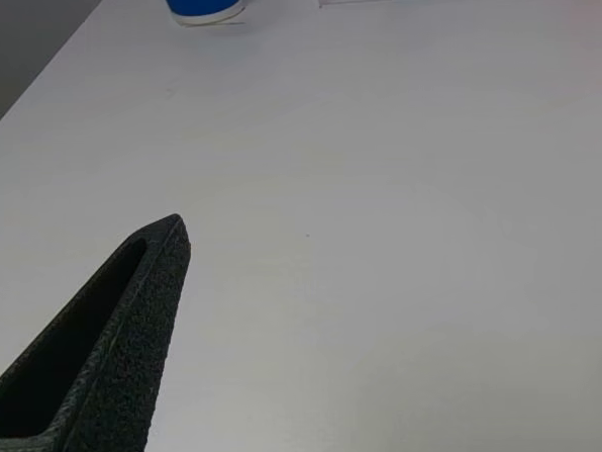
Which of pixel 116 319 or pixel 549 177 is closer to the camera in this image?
pixel 116 319

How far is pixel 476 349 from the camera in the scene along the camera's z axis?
0.262 metres

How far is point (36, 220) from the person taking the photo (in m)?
0.389

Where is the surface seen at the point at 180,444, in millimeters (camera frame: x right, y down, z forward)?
(-45, 84, 258)

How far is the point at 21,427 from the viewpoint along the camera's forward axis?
0.280 ft

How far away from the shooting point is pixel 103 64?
20.61 inches

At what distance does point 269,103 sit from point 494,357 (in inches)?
9.72

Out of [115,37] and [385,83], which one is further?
[115,37]

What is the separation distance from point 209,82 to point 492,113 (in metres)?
0.202

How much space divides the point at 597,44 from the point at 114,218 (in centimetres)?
32.9

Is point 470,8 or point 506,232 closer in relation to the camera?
point 506,232

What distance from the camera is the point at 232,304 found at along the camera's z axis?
0.309 metres

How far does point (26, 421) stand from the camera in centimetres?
8.6

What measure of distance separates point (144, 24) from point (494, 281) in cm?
39.7

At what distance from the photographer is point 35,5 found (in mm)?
809

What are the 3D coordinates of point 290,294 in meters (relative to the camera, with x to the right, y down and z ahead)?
(-0.004, 0.032, 0.306)

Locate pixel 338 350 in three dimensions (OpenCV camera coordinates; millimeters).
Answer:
(17, 53, 277)

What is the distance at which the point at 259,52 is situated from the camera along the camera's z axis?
19.53 inches

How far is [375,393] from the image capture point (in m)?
0.256

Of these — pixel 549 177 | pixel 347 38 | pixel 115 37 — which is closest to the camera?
pixel 549 177

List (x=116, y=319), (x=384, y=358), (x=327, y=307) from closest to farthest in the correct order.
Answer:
(x=116, y=319)
(x=384, y=358)
(x=327, y=307)

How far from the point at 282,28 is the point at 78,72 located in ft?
0.508

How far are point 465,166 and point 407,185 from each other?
3.5 cm
